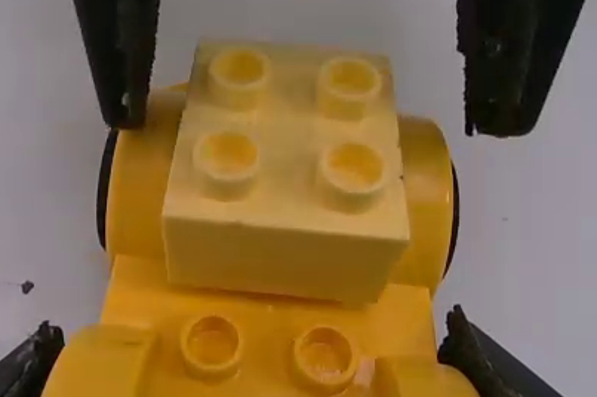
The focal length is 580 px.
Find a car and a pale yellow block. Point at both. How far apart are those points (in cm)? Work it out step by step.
Car: pixel (305, 359), depth ≈ 8.6 cm
Pale yellow block: pixel (286, 191), depth ≈ 8.0 cm
Difference in the image plane ≈ 2.6 cm
Depth difference = 8.6 − 8.0 = 0.6 cm
Distance = √(difference in the image plane² + depth difference²) = √(2.6² + 0.6²) = 2.7 cm
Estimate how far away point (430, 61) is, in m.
0.16
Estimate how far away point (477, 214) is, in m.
0.13
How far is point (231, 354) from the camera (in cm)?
8.6
